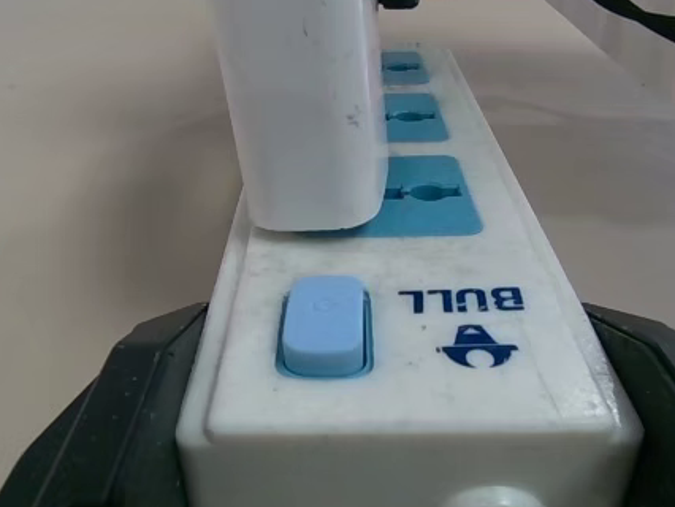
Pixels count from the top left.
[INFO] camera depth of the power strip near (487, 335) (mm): 87
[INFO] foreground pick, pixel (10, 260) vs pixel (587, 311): pixel (587, 311)
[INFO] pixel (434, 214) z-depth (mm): 114
